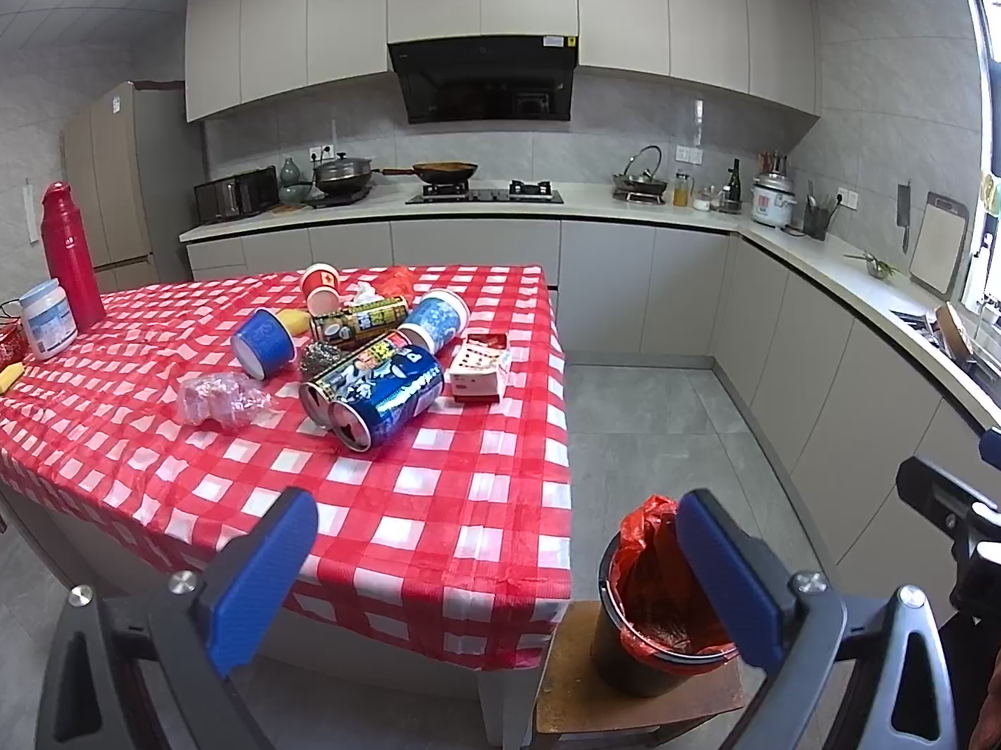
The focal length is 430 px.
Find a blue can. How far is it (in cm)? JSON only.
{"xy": [371, 411], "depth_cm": 35.2}
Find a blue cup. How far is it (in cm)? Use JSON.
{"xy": [262, 345], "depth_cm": 45.6}
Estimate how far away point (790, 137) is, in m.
1.805
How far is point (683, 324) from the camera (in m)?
2.003
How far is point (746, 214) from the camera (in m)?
2.020
